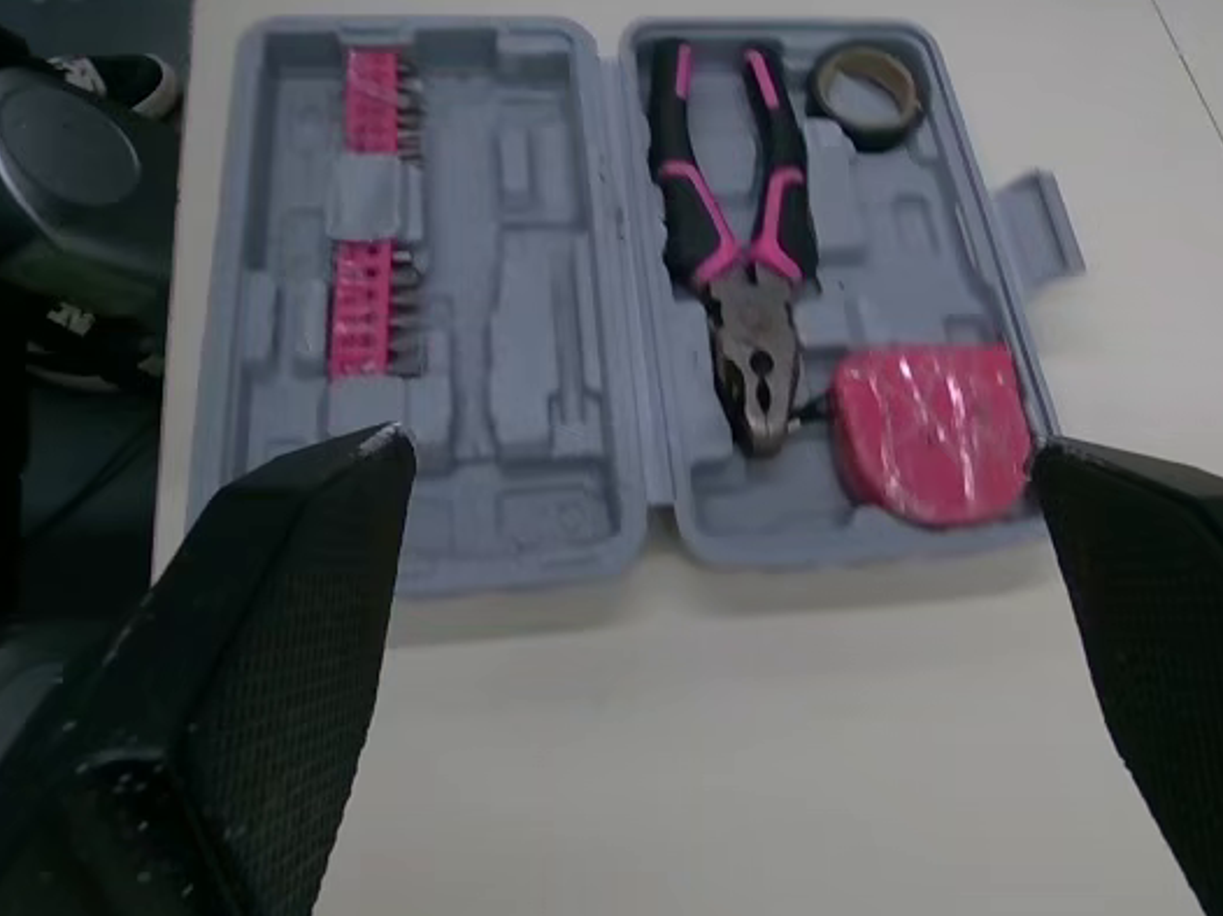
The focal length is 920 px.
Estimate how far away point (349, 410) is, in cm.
25.2
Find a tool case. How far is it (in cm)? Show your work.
Pixel: (561, 412)
Edge pixels: (210, 306), (1024, 306)
Size in pixels = 1024 - 210 = 814 px
Physical size ~ 24.6 cm
Depth = focal length * physical size / size in pixels = 920 * 24.6 / 814 = 27.8 cm
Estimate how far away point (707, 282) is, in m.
0.282
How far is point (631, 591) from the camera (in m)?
0.257
